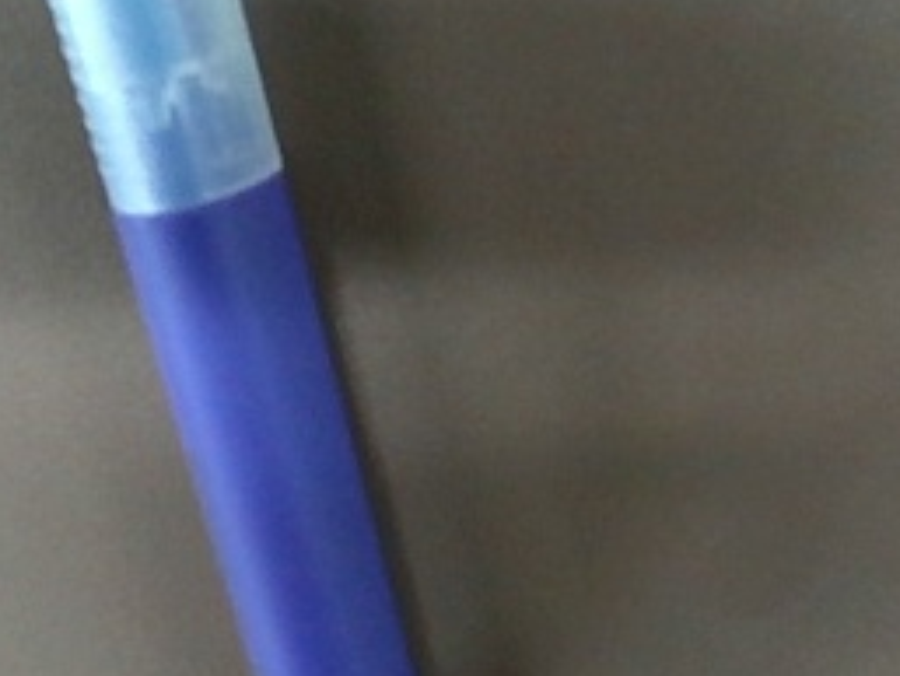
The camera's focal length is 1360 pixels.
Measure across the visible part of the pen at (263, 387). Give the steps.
Real size ≈ 1.5 cm
Edge pixels: (172, 412), (335, 369)
Apparent size = sqrt((335 - 172)^2 + (412 - 369)^2) = 169 px
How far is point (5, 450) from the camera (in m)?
0.131
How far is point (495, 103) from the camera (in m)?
0.117
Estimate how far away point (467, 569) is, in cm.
13.5
